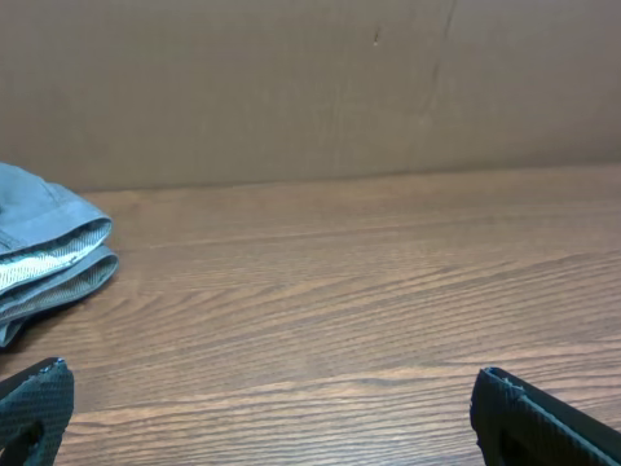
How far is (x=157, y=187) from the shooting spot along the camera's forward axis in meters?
0.592

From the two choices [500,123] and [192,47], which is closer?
[192,47]

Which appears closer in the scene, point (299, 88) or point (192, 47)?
point (192, 47)

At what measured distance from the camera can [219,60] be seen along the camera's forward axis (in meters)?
0.518

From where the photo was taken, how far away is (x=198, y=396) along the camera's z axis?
0.954 feet

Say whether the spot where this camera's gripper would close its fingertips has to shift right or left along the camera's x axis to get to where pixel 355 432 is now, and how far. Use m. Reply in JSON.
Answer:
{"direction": "right", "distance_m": 0.038}

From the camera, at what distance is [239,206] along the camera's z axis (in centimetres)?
55.7

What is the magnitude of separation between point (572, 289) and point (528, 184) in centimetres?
28.7

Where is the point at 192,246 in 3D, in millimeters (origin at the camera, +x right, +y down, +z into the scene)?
(-133, 15, 462)

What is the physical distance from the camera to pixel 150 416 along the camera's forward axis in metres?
0.274

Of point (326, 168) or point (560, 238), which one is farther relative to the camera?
point (326, 168)

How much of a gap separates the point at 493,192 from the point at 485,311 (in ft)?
0.991

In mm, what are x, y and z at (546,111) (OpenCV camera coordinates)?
(374, -193, 699)

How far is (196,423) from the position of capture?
0.273 meters

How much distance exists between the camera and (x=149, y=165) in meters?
0.571

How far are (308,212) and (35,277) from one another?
0.330 m

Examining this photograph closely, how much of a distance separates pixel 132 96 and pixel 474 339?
0.473 meters

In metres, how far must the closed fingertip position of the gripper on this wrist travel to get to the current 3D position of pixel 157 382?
0.240

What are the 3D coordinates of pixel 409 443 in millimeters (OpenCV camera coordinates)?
(63, 135, 274)

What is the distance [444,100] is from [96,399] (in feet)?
1.919

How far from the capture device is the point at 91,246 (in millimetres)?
362

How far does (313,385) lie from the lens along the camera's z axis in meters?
0.309

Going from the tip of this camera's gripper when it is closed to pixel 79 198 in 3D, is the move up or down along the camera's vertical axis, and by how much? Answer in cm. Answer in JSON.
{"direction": "up", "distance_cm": 6.6}

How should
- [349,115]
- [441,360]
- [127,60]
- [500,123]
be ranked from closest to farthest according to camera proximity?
[441,360] → [127,60] → [349,115] → [500,123]

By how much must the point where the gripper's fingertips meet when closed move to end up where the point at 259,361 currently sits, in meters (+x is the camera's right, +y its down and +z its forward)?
(-0.031, 0.066, 0.228)

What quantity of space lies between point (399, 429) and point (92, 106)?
498mm

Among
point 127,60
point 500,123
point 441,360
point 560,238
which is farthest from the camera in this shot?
point 500,123
